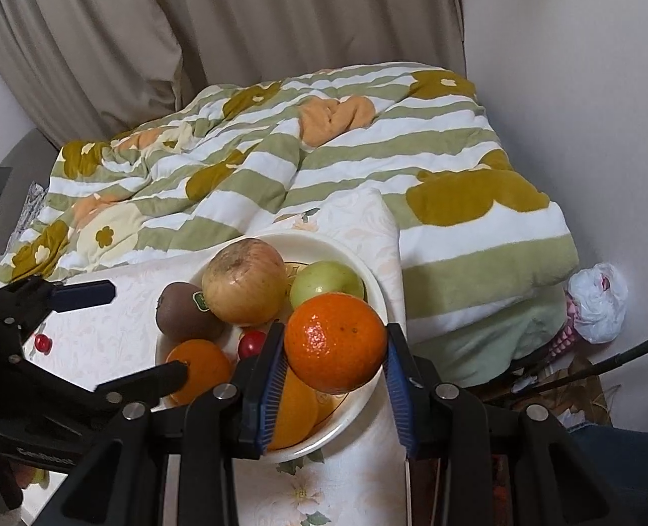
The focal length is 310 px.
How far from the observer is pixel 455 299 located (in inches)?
15.45

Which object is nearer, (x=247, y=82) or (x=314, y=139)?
(x=314, y=139)

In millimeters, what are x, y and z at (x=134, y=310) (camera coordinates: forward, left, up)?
(322, 231, -58)

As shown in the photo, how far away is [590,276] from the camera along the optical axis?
0.445 m

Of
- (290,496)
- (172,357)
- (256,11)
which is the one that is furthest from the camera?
(256,11)

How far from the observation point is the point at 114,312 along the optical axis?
0.329m

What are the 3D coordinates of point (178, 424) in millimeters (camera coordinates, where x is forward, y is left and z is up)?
(69, 39, -43)

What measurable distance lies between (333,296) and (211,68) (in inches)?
54.93

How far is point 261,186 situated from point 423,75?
0.657 meters

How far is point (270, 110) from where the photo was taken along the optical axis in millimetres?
909

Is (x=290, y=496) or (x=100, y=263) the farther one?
(x=100, y=263)

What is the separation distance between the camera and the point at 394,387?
0.093 meters

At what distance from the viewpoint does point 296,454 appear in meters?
0.171

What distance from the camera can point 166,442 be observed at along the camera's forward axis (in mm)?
64

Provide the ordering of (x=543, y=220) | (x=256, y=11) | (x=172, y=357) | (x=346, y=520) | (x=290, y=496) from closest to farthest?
(x=346, y=520)
(x=290, y=496)
(x=172, y=357)
(x=543, y=220)
(x=256, y=11)

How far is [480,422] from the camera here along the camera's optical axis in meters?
0.062

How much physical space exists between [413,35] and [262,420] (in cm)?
141.1

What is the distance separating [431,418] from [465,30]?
49.55 inches

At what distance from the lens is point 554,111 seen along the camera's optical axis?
51.1 centimetres

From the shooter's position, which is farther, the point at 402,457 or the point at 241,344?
the point at 241,344

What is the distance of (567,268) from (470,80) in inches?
37.78

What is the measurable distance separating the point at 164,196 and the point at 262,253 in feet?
2.179

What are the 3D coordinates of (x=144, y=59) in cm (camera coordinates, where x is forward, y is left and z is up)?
(90.7, 74.9, 83.0)
